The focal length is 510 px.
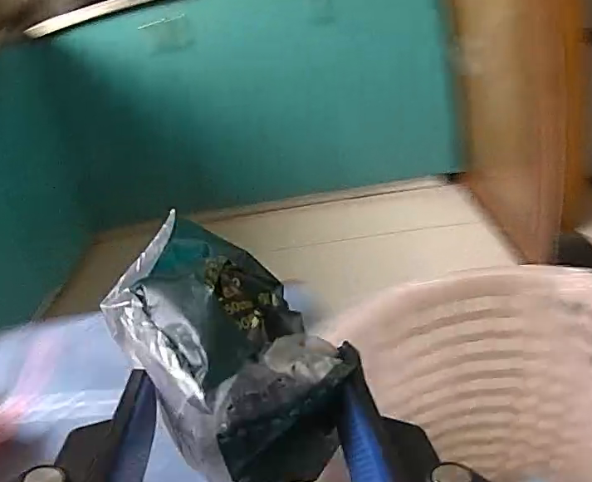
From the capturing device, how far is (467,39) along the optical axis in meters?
1.345

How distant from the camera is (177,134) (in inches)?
61.26

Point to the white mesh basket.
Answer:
(574,380)

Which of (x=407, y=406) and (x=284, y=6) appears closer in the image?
(x=407, y=406)

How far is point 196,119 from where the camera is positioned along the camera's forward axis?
1.534 metres

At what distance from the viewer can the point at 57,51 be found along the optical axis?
1.407 metres

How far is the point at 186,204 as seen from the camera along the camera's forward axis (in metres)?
1.666

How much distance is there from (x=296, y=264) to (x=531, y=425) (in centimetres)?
102.4

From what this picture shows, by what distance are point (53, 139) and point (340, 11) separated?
0.956m

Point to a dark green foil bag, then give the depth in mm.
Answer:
[233, 355], 104 mm

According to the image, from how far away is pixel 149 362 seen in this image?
4.26 inches

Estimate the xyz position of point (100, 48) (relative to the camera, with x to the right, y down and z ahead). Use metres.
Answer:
(-0.592, -0.598, 1.415)

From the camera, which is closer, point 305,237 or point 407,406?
point 407,406

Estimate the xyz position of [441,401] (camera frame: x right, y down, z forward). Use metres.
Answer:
(0.116, 0.125, 0.379)

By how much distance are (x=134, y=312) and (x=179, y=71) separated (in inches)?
58.50

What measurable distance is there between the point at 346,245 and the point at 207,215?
0.514 m

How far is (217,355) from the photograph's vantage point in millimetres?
103

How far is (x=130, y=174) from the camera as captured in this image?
1.606m

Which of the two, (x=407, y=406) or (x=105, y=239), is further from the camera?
(x=105, y=239)
